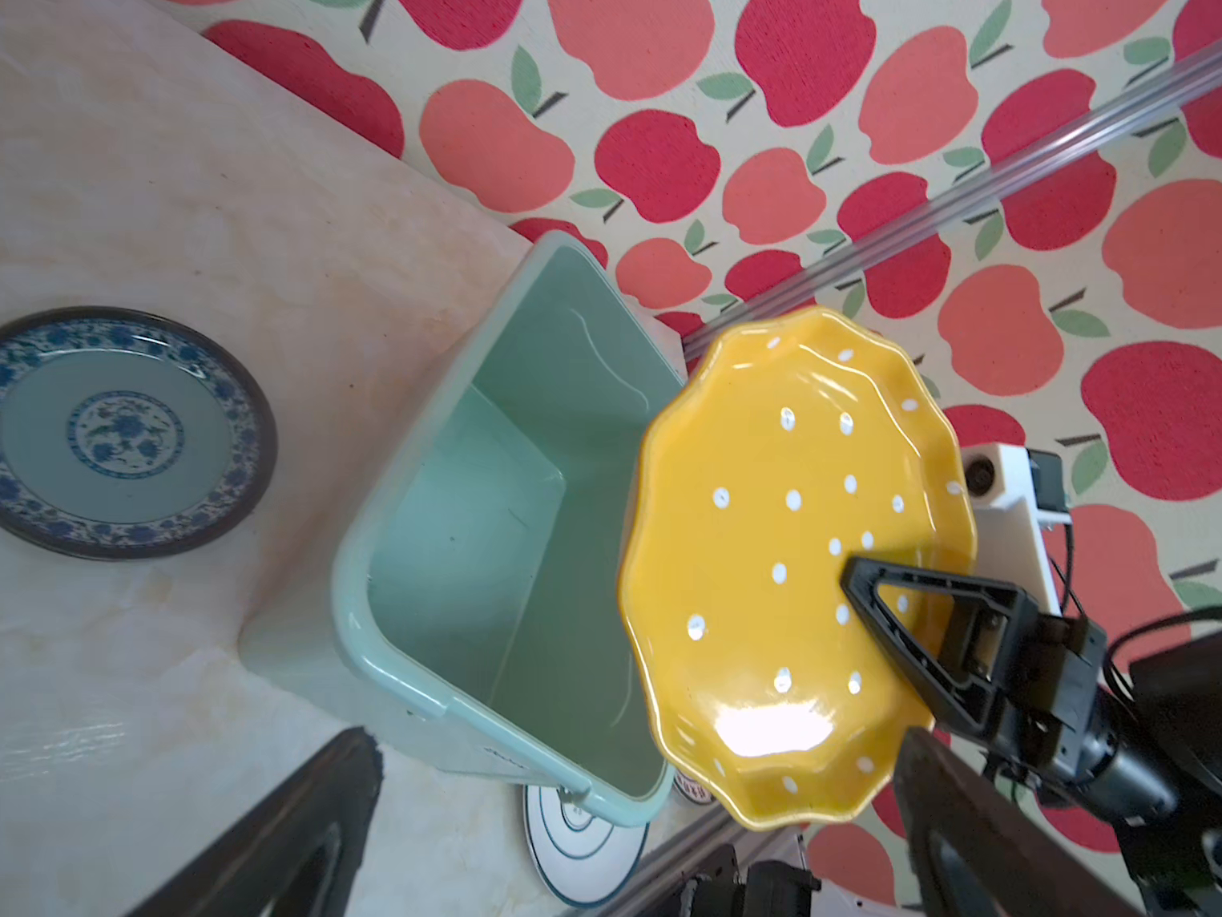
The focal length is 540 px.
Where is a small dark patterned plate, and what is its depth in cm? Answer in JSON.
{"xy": [103, 423], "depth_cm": 32.9}
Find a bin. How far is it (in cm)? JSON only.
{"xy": [445, 630], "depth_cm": 46.0}
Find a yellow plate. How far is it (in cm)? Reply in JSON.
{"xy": [803, 453], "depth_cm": 24.1}
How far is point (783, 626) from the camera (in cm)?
23.1
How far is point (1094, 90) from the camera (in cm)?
70.7
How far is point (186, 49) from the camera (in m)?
0.445
